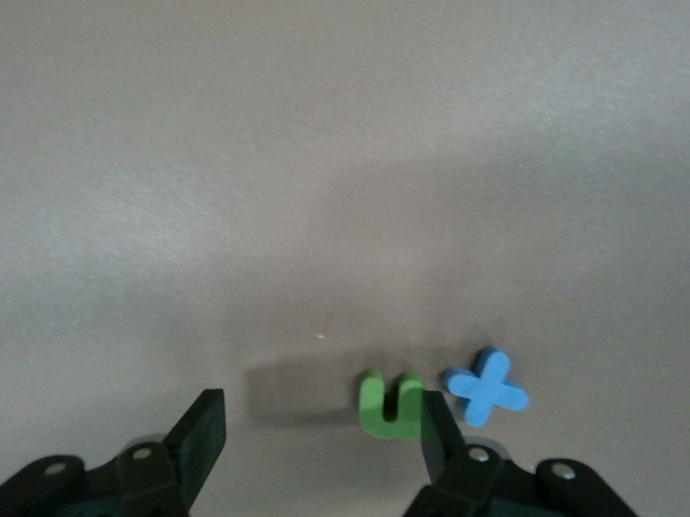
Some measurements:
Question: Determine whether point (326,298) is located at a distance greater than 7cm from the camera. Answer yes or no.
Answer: yes

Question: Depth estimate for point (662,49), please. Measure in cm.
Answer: 14.0cm or so.

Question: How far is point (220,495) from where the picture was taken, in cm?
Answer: It's about 17.0cm away.

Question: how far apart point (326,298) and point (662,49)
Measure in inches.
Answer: My estimate is 5.7in.

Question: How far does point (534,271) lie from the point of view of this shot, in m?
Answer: Somewhere near 0.152m.

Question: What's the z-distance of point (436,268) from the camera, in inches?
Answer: Around 6.1in.

